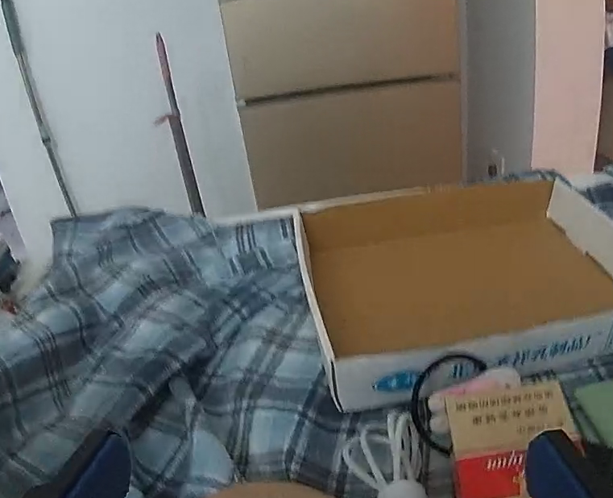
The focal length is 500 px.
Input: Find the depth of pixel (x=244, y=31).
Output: 982 mm
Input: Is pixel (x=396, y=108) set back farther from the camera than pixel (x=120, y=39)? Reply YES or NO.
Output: NO
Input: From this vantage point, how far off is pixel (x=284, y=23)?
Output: 982 mm
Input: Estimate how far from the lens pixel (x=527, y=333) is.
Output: 245 mm
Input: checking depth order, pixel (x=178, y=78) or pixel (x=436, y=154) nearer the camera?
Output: pixel (x=436, y=154)
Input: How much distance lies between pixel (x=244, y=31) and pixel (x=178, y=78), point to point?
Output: 577 mm
